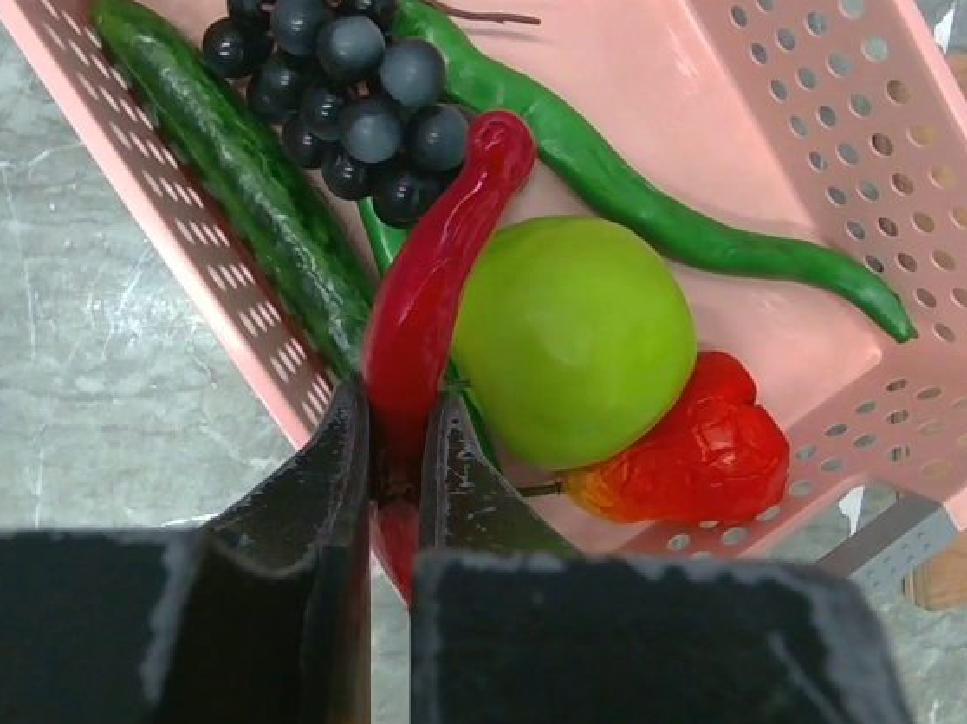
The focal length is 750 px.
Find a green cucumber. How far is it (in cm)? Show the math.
Position in the image: (234, 177)
Opposite edges: (212, 194), (279, 148)
Size in pixels = sqrt((279 - 212)^2 + (194 - 148)^2) = 81 px
True size: about 2.6 cm
Distance from the camera = focal length * true size / size in pixels = 750 * 2.6 / 81 = 24.1 cm
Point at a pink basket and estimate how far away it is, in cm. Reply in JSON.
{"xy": [787, 54], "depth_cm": 25.3}
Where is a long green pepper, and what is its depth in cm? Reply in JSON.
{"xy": [650, 201], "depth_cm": 26.4}
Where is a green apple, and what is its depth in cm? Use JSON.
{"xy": [572, 340], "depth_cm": 20.7}
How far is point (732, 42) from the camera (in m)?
0.27
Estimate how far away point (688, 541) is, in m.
0.26
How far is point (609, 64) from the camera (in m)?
0.28
